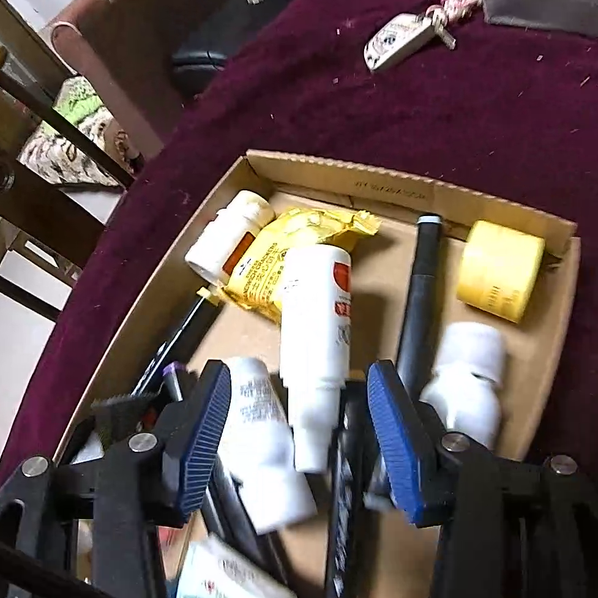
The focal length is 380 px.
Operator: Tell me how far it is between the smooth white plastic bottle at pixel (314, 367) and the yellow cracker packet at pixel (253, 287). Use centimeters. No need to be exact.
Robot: 6 cm
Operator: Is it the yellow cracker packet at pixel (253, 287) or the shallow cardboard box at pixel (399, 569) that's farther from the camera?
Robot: the yellow cracker packet
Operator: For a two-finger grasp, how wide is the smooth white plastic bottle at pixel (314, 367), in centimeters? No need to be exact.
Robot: 3 cm
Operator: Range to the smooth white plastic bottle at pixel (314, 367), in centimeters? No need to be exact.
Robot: 15 cm
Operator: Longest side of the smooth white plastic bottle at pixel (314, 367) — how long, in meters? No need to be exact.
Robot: 0.10 m
